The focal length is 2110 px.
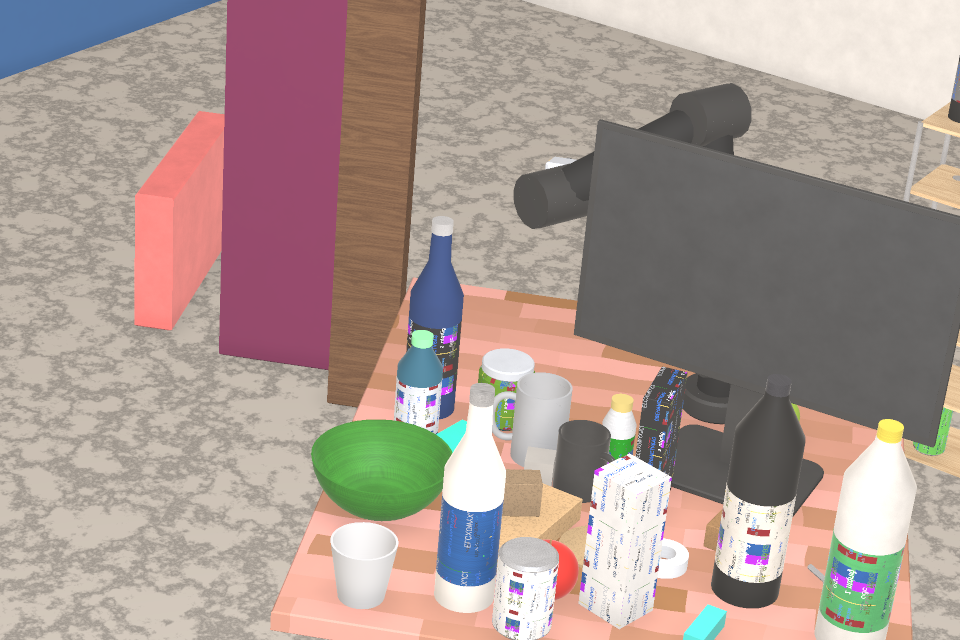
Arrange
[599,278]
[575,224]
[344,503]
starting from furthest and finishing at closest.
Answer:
[575,224] → [599,278] → [344,503]

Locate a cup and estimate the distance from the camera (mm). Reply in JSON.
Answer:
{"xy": [363, 563], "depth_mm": 2574}

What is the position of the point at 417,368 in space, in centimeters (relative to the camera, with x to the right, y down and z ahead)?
(-8.7, 6.7, 291.7)

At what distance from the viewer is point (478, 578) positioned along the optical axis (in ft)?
8.56

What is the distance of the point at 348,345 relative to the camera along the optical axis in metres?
4.26

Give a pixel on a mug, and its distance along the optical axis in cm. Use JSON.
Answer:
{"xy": [580, 456], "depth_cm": 284.3}

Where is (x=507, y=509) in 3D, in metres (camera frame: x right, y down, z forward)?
(0.036, 0.249, 2.765)

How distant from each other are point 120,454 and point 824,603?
6.118 feet

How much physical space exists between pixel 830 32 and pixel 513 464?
3430 mm

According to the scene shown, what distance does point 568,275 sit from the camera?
4.94 m

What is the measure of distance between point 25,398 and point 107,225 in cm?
82.6

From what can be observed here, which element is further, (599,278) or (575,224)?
(575,224)

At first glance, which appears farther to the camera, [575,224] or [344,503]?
[575,224]

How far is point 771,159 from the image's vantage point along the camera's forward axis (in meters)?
5.66

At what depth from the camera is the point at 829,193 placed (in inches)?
107.61

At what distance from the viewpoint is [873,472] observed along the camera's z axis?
250.6 cm

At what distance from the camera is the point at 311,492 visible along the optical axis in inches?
158.55

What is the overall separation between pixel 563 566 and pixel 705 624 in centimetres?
19.0

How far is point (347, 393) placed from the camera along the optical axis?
14.133ft
